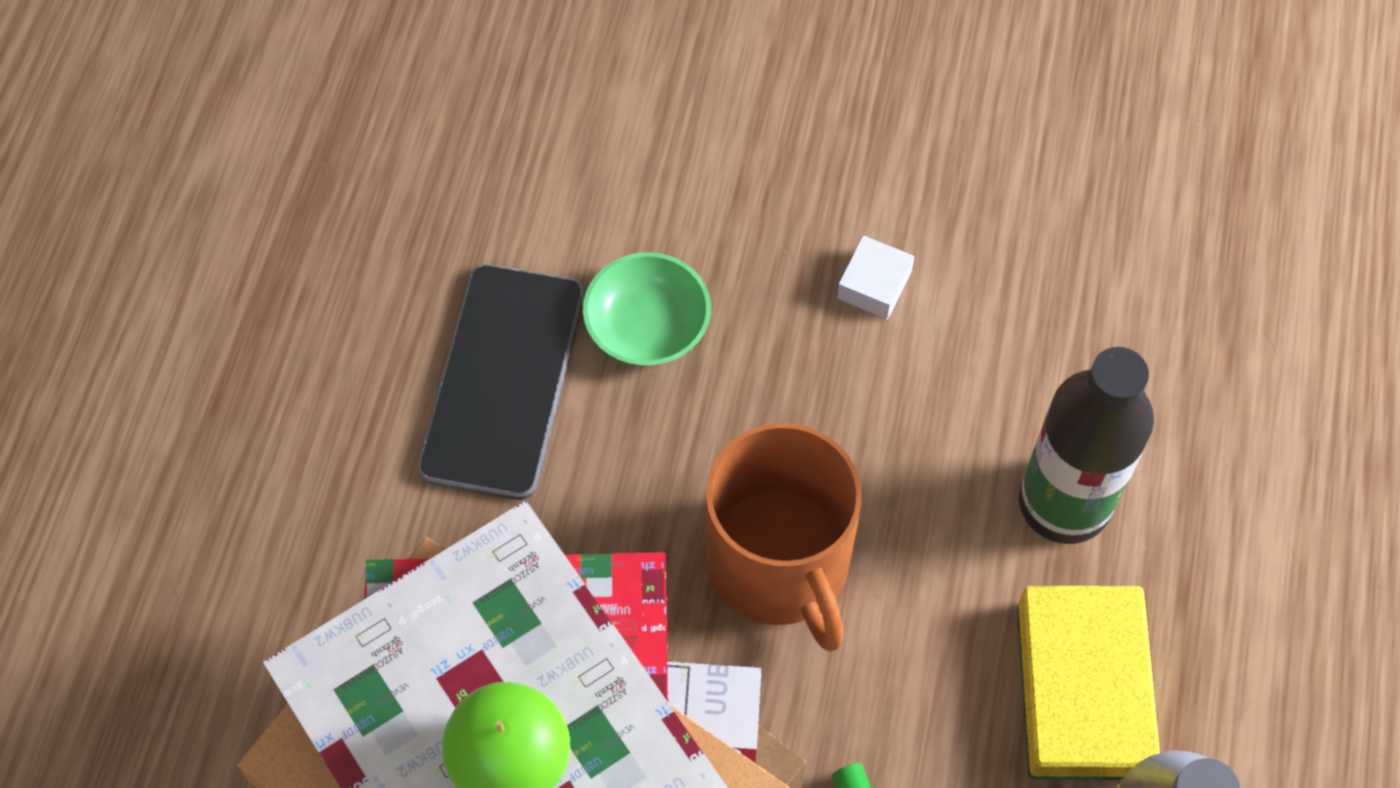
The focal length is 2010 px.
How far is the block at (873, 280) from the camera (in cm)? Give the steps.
Actual size ≈ 4.3 cm
Endpoints: (860, 307), (890, 247)
Apparent size = √((890 - 860)² + (307 - 247)²) = 67 px
Depth = focal length · actual size / apparent size = 2010 · 4.3 / 67 = 129.0 cm
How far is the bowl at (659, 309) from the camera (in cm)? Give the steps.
Actual size ≈ 7.9 cm
Endpoints: (583, 309), (710, 309)
Apparent size = 710 - 583 = 127 px
Depth = focal length · actual size / apparent size = 2010 · 7.9 / 127 = 125.0 cm
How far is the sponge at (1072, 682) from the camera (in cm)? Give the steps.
Actual size ≈ 7.3 cm
Endpoints: (1022, 686), (1151, 677)
Apparent size = √((1151 - 1022)² + (686 - 677)²) = 129 px
Depth = focal length · actual size / apparent size = 2010 · 7.3 / 129 = 113.7 cm
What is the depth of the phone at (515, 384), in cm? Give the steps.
Actual size ≈ 7.4 cm
Endpoints: (444, 367), (559, 395)
Apparent size = √((559 - 444)² + (395 - 367)²) = 118 px
Depth = focal length · actual size / apparent size = 2010 · 7.4 / 118 = 126.1 cm
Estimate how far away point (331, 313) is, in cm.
127.3
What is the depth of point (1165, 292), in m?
1.282
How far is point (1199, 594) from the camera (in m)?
1.193
